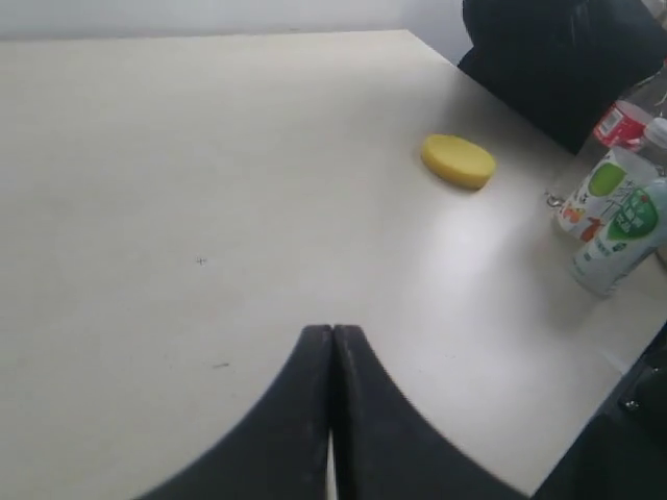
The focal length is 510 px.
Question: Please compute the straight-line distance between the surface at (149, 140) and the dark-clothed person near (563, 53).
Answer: 0.594 m.

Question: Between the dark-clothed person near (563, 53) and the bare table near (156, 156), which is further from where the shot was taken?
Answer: The dark-clothed person.

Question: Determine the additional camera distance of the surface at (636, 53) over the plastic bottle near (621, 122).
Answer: 0.115 m.

